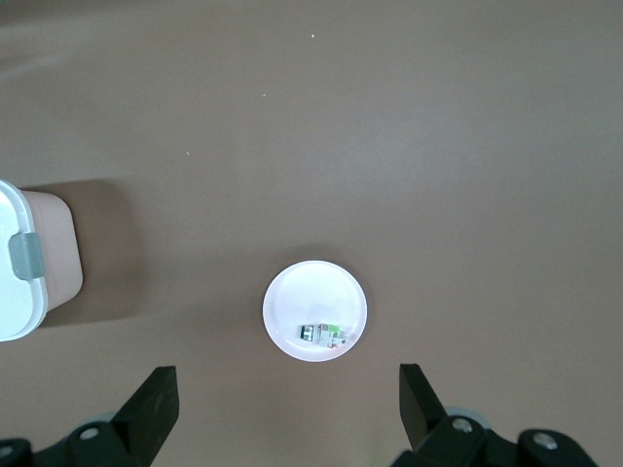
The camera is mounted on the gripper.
Out of the surface at column 374, row 69 and the surface at column 472, row 424, which is closer in? the surface at column 472, row 424
does the pink plate at column 311, row 286 exceed 1200 millimeters in distance from the camera no
Tell me how far into the scene the surface at column 393, row 113 sits, measured from the camera. Use mm. 646 millimeters
camera to the surface at column 479, row 138 distance pls
Use mm. 647 millimeters
